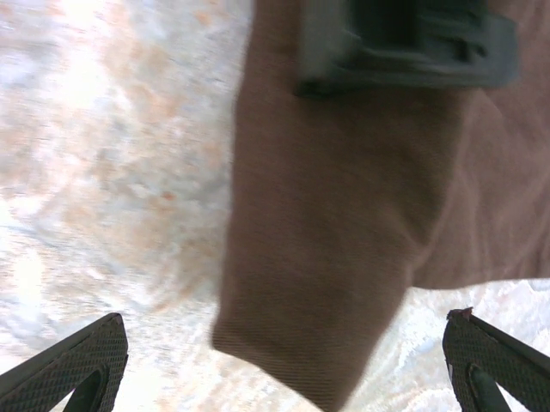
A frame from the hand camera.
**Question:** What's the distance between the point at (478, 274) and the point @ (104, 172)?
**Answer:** 25.1 centimetres.

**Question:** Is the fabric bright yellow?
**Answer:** No, it's brown.

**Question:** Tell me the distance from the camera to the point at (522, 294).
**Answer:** 31.7 centimetres.

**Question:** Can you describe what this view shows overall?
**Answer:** A brown piece of cloth lies on a pale, mottled surface that looks like stone, with a blurry dark object over the cloth at the top. Two black gripper fingertips reach in from the bottom corners.

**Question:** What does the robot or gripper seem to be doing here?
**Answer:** Probably handling or folding a cloth.

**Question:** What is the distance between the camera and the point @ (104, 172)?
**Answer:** 14.7 centimetres.

